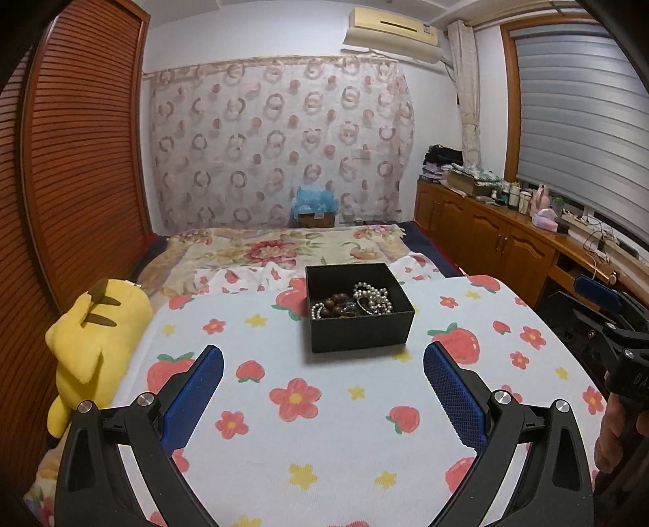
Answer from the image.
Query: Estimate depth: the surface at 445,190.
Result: 1.79 m.
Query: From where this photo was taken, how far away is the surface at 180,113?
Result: 1.51 m.
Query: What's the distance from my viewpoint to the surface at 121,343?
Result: 0.43 m.
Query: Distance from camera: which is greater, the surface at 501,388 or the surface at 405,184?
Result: The surface at 405,184.
